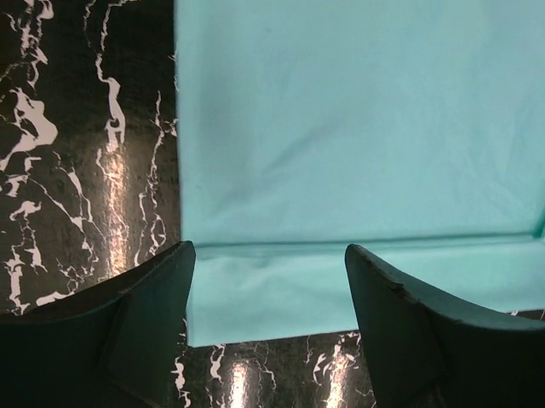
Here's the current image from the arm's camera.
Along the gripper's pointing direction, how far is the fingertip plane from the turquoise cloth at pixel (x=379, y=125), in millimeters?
161
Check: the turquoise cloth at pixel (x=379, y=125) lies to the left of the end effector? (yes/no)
No.
